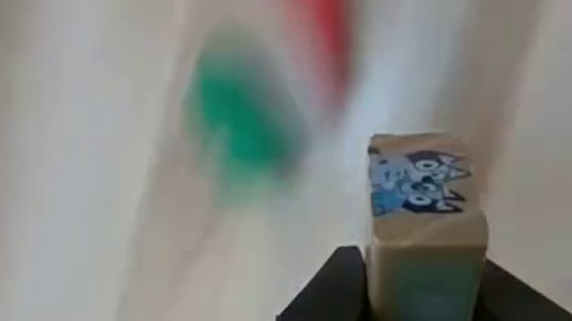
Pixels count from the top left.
Question: How far does point (118, 4) lie from the point of view of this shot in inches? Leave out the unit.
Answer: 9

Question: From this vantage point, how far off is point (489, 203) in inches? Leave out the unit.
Answer: 8

Question: What's the distance from my viewpoint to point (132, 27) in inches? Leave out the unit.
Answer: 9

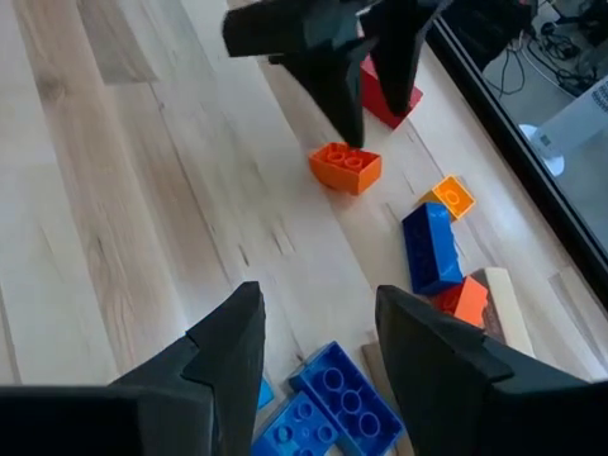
Question: How far does point (571, 210) lie from the point of view of this shot in inches? Leave out the unit.
Answer: 16

Question: From this vantage point, how far off is point (146, 194) in inches? Leave out the unit.
Answer: 11

Question: What's the distance from my viewpoint to point (516, 22) in inches? Leave out the unit.
Answer: 77

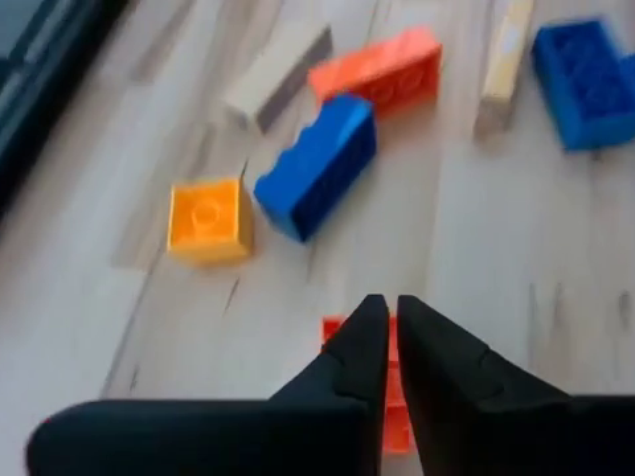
Question: How far does point (97, 78) lie from the point of view of this shot in inches? Leave out the unit.
Answer: 11

Question: From this vantage point, how far off is point (511, 286) in inches? Leave out the unit.
Answer: 7

Question: What's the distance from my viewpoint to point (622, 118) in inches? Leave out the unit.
Answer: 7

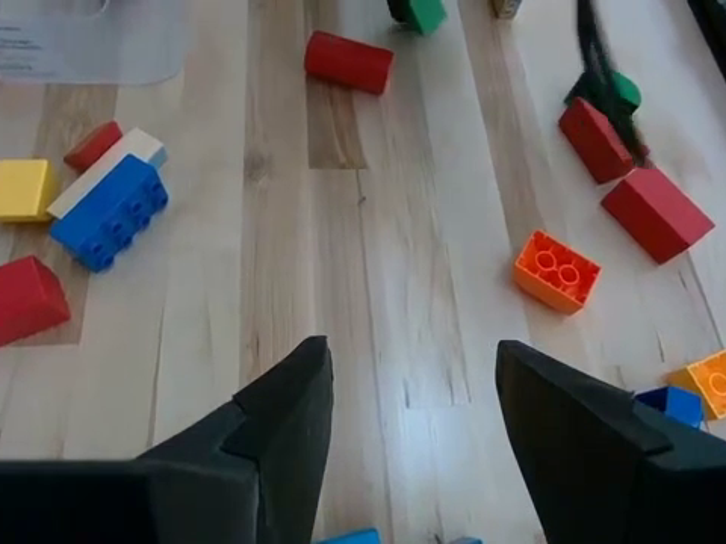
Question: How far does point (174, 306) lie from the point of view of this shot in inches? Leave out the unit.
Answer: 11

Question: From this vantage point, how far off is point (12, 111) in inches? Leave out the unit.
Answer: 13

Question: What's the distance from my viewpoint to point (310, 321) in inches? Leave out the unit.
Answer: 12

